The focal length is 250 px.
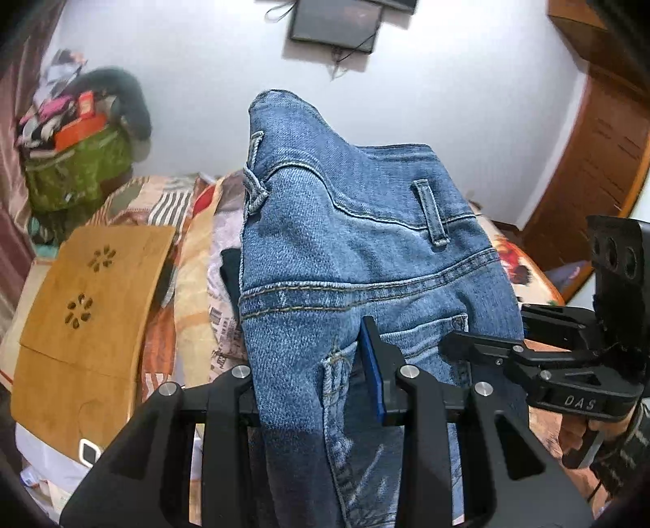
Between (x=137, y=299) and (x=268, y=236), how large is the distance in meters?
0.400

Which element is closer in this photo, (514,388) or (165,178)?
(514,388)

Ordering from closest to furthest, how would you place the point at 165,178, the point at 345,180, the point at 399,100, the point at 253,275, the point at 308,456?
the point at 308,456 → the point at 253,275 → the point at 345,180 → the point at 165,178 → the point at 399,100

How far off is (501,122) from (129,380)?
213.2 centimetres

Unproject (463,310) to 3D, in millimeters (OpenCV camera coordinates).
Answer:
(85, 30, 135)

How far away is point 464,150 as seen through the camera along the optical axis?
1374mm

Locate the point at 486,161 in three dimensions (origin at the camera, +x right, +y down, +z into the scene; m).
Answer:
(1.169, -0.735, 1.445)

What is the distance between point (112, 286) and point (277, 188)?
453 mm

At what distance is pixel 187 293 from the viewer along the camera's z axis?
35.6 centimetres

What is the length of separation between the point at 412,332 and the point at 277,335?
8.0 cm

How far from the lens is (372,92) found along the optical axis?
108.1 cm

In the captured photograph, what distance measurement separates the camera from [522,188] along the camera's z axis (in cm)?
166.2

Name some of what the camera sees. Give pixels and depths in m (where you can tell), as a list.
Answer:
- bed (532, 280): 0.483 m
- wooden board (89, 309)
- green bag (77, 171)

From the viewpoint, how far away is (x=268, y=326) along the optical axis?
84 millimetres

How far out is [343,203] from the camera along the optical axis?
12.6 centimetres

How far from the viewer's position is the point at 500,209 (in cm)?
180.9

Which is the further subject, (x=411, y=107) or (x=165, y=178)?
(x=411, y=107)

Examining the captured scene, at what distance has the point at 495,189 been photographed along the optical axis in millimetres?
1640
